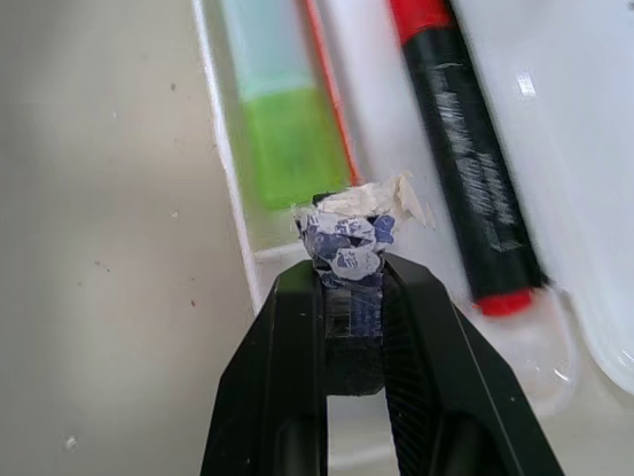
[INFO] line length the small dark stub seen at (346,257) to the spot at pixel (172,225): 9 cm.
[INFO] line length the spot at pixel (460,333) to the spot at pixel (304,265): 4 cm.
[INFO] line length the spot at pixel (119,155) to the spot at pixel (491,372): 15 cm.
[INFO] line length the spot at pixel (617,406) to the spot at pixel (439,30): 13 cm.
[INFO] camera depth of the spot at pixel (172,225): 16 cm.
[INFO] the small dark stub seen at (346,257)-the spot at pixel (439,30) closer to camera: The small dark stub seen at (346,257).
